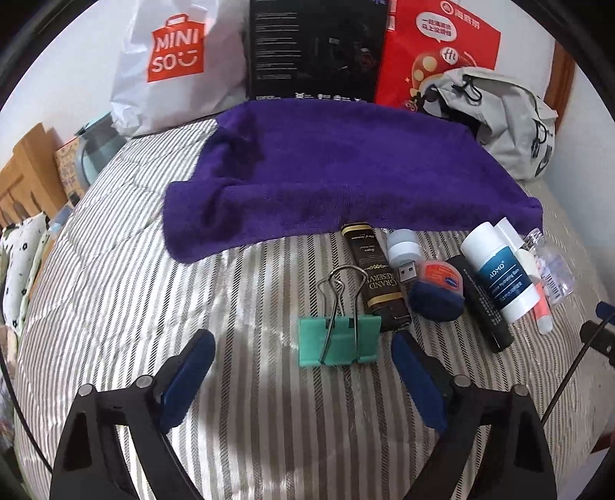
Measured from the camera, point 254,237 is 160 mm away.
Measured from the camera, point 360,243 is 154 mm away.
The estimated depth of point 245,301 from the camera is 137 mm.
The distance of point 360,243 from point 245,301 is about 83 mm.
